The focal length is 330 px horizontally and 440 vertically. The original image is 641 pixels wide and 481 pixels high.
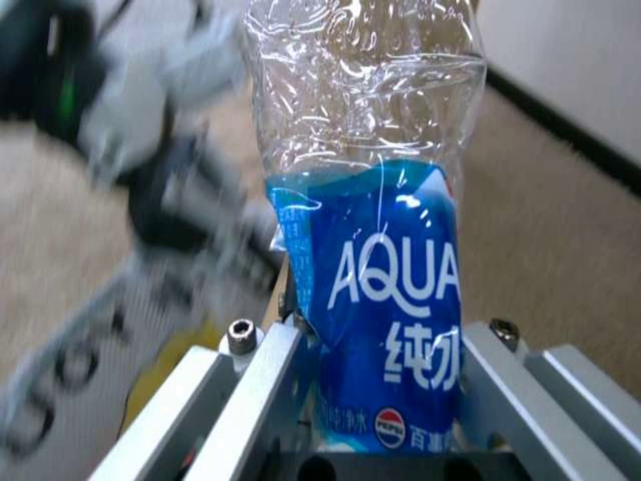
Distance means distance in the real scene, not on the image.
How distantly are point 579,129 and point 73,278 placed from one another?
4.069 ft

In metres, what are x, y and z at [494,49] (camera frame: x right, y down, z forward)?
(0.553, -0.459, 1.021)

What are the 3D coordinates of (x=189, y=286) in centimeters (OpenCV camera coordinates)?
(-9.3, 2.4, 22.6)

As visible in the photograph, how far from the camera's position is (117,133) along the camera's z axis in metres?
0.164

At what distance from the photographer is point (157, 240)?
0.188m

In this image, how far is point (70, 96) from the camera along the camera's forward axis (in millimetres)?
158

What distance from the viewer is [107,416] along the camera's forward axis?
0.642 ft

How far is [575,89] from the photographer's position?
2.776ft

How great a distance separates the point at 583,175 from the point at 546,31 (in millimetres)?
314

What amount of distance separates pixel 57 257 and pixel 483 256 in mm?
890

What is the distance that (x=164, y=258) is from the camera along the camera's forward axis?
204mm

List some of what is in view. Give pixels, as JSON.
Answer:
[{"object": "blue label", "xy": [384, 280]}]

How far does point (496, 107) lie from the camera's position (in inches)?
38.91

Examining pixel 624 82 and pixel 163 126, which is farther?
pixel 624 82

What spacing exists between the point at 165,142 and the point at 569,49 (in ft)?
3.424

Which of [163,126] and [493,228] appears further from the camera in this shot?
[493,228]

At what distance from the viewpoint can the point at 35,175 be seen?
79.4cm

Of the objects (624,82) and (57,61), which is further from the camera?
(624,82)
